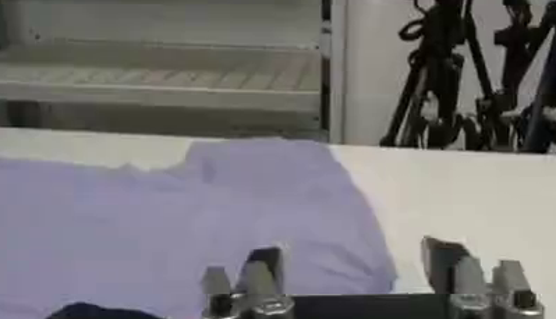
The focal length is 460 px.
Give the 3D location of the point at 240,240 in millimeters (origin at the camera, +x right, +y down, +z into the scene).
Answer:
(-29, 65, 378)

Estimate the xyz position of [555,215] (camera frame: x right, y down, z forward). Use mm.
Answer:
(250, 51, 385)

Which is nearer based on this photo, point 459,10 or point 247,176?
point 247,176

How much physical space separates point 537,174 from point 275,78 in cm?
68.3

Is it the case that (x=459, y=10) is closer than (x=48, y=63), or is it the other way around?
(x=459, y=10)

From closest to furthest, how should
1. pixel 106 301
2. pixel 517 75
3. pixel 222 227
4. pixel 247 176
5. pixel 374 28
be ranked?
1. pixel 106 301
2. pixel 222 227
3. pixel 247 176
4. pixel 517 75
5. pixel 374 28

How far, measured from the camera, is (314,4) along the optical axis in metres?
1.205

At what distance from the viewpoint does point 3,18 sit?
1.381m

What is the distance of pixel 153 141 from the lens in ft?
1.876

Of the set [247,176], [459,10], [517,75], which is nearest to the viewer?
[247,176]

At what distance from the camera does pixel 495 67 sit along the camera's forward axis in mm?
1125

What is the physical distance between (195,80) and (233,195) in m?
0.665

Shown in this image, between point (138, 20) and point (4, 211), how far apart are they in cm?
99.0

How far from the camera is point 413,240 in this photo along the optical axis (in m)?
0.366

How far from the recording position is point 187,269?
35.0cm

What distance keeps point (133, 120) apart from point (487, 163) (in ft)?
3.562

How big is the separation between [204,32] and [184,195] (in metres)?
0.940

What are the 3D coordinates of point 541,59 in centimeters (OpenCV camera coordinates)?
(60.2, -23.1, 97.9)

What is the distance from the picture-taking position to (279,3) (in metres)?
1.224

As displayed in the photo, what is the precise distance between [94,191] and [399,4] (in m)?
0.938

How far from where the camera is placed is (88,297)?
33.0 centimetres

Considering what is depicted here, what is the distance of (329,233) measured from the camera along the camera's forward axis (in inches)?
14.90

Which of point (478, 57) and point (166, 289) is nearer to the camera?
point (166, 289)
